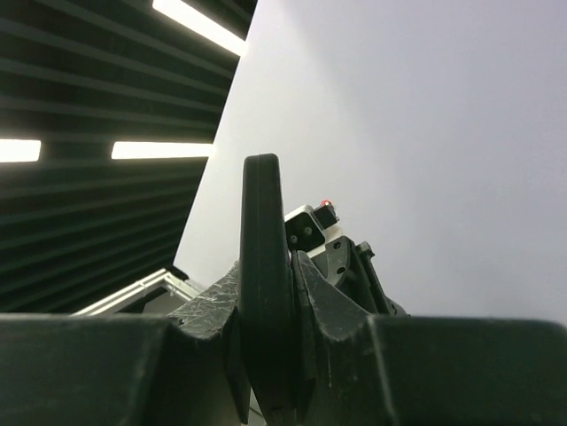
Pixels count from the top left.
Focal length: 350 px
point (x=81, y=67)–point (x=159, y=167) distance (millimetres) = 1000
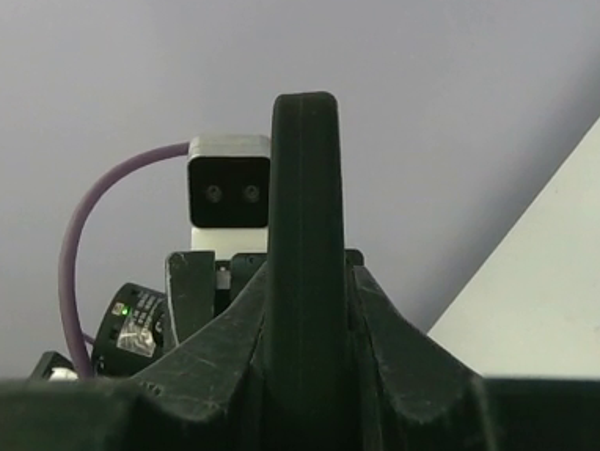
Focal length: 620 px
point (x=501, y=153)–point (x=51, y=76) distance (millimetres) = 582
